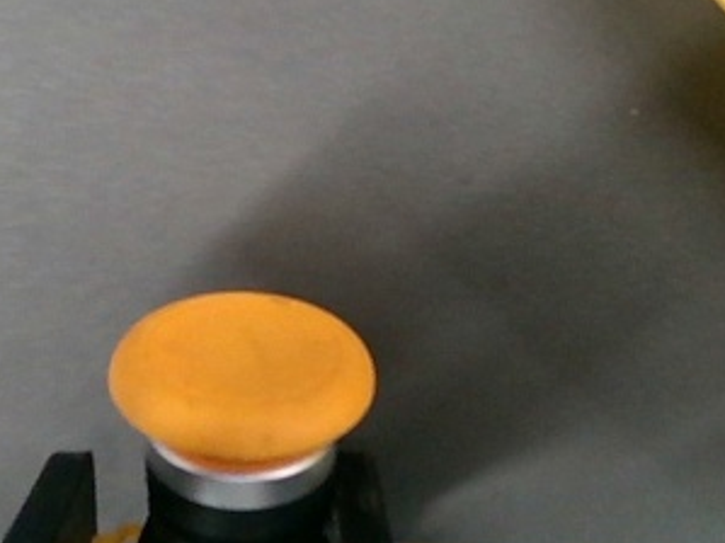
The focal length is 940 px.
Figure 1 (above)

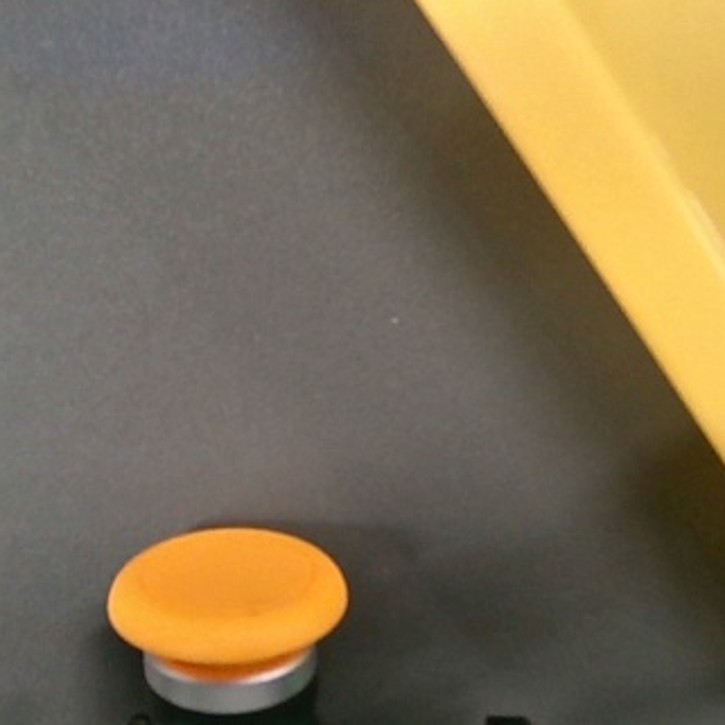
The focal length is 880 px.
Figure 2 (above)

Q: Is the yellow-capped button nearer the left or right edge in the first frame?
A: left
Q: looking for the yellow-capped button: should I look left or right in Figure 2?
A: left
